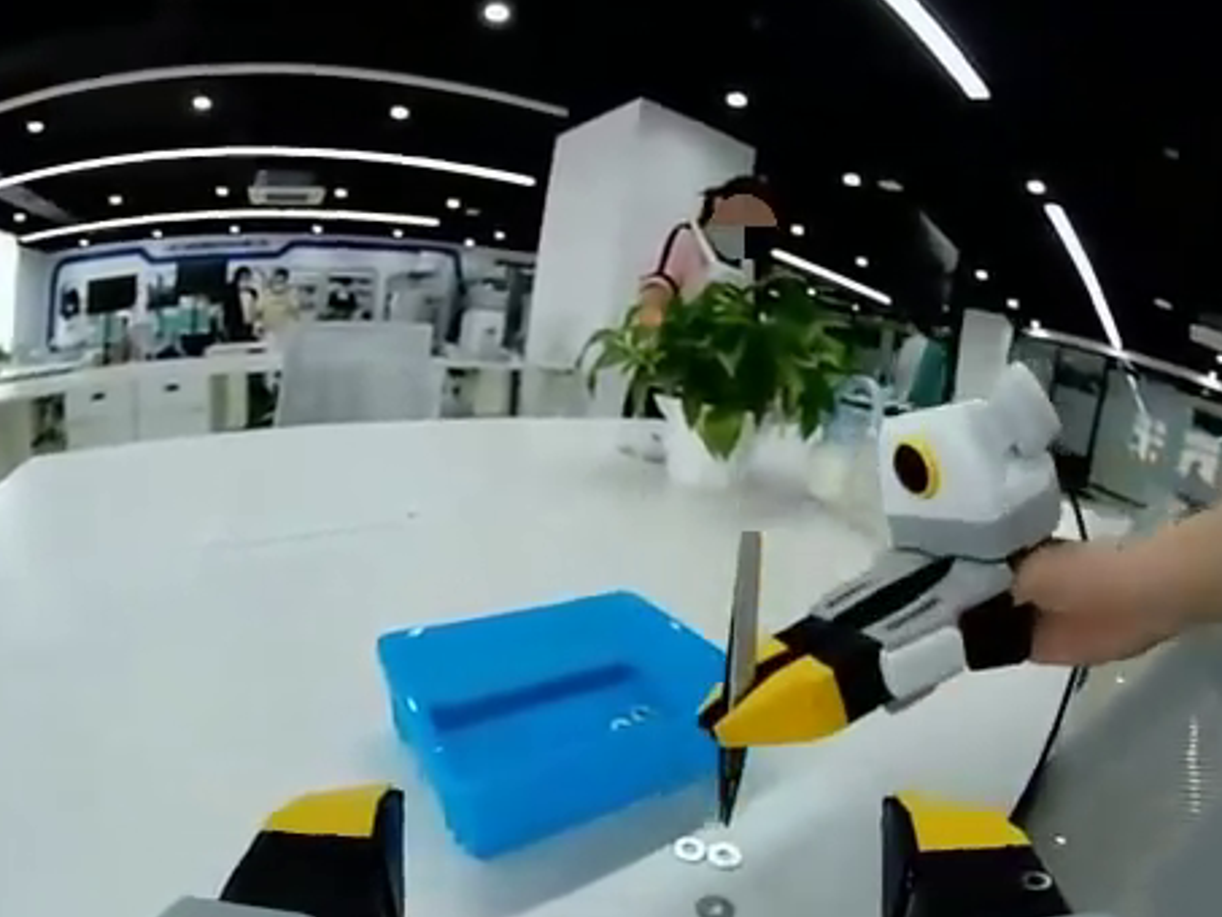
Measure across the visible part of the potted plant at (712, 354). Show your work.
Actual size ≈ 22.9 cm
Endpoints: (686, 300), (754, 441)
Size in pixels = √((754 - 686)² + (441 - 300)²) = 157 px
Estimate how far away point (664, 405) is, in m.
0.863
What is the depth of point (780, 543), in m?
0.669
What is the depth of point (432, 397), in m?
1.722
